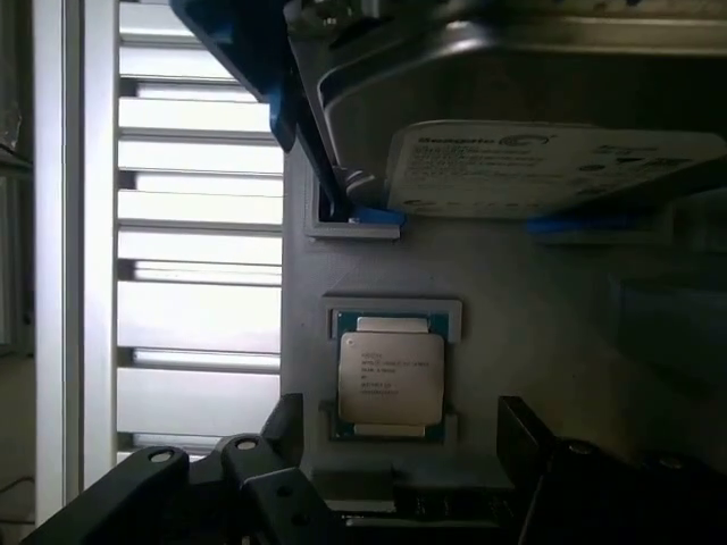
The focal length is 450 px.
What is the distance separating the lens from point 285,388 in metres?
0.19

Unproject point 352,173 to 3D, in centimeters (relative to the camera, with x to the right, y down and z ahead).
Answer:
(-0.2, -2.6, 10.9)

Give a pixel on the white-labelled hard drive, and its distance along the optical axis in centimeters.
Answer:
(535, 172), 9.9 centimeters

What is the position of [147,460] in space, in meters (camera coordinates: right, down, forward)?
(-0.045, 0.038, 0.092)

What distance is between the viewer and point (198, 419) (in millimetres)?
204

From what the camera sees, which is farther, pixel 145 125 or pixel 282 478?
pixel 145 125

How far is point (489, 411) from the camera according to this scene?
193 mm

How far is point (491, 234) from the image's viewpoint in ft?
0.62

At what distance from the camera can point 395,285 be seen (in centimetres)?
19.1

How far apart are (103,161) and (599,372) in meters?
0.24

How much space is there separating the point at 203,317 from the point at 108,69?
0.383 ft

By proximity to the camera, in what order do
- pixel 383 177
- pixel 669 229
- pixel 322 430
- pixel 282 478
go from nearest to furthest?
pixel 282 478, pixel 383 177, pixel 669 229, pixel 322 430

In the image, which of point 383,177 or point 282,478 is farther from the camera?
point 383,177

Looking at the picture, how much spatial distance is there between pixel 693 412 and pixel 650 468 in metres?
0.13

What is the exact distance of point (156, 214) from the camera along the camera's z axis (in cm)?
19.9

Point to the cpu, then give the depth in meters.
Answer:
(390,382), 0.180 meters

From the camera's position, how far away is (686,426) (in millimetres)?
191

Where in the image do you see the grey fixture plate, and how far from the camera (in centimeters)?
(545,318), 19.1 centimeters

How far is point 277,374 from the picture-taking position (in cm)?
20.2

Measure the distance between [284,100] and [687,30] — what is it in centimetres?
4.7
